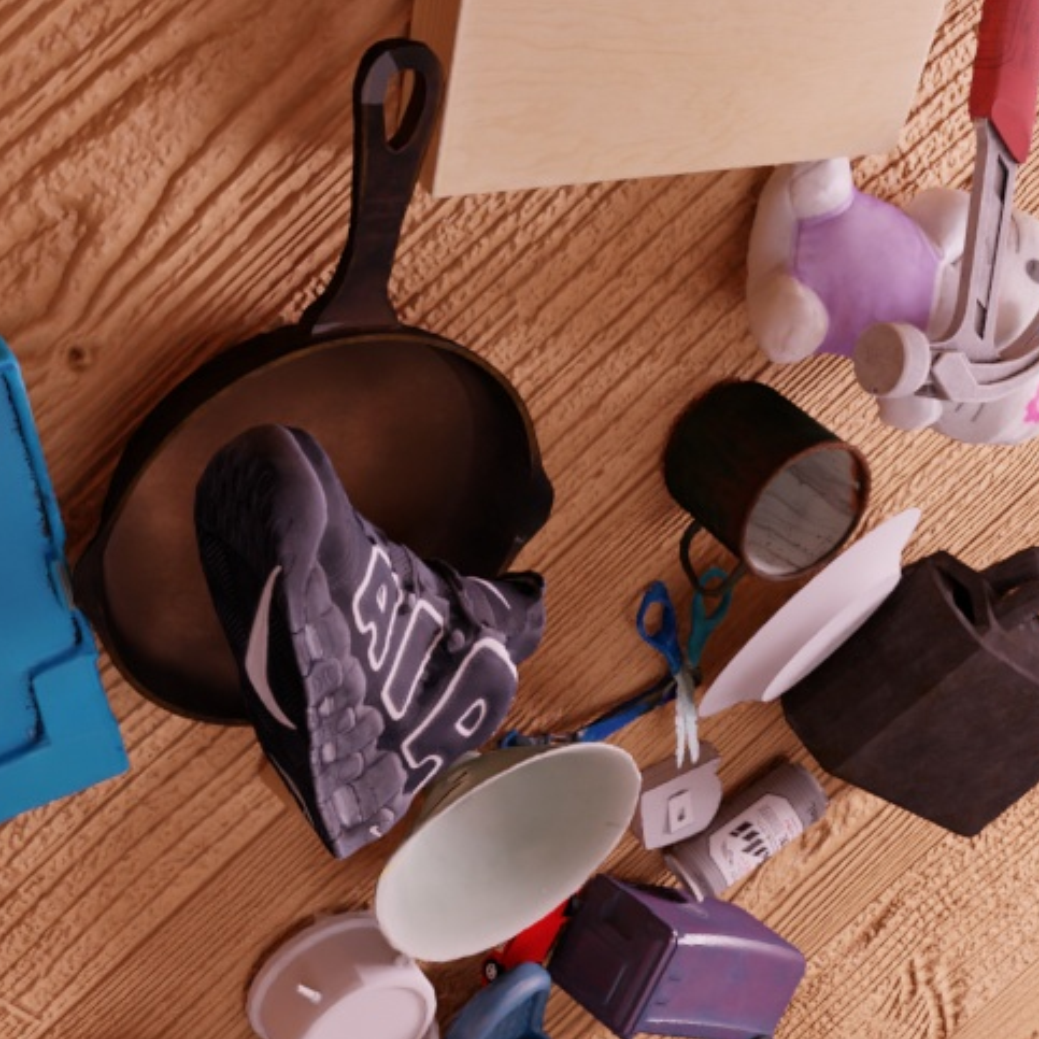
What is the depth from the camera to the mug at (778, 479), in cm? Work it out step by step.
Edge pixels: (685, 405), (846, 543)
True size across the line of sight ~ 11.5 cm
Size in the image = sqrt((846 - 685)**2 + (543 - 405)**2) = 212 px
Focal length ~ 1970 px
Depth = focal length * true size / size in the image = 1970 * 11.5 / 212 = 106.9 cm
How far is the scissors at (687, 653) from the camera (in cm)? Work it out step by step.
Edge pixels: (716, 568), (678, 767)
True size across the line of sight ~ 12.0 cm
Size in the image = sqrt((716 - 678)**2 + (767 - 568)**2) = 203 px
Depth = focal length * true size / size in the image = 1970 * 12.0 / 203 = 116.5 cm
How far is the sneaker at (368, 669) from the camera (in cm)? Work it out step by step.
Edge pixels: (193, 508), (513, 702)
True size across the line of sight ~ 17.3 cm
Size in the image = sqrt((513 - 193)**2 + (702 - 508)**2) = 374 px
Depth = focal length * true size / size in the image = 1970 * 17.3 / 374 = 91.1 cm
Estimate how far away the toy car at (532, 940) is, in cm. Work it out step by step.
Edge pixels: (484, 979), (567, 920)
True size across the line of sight ~ 6.4 cm
Size in the image = sqrt((567 - 484)**2 + (979 - 920)**2) = 102 px
Depth = focal length * true size / size in the image = 1970 * 6.4 / 102 = 123.6 cm
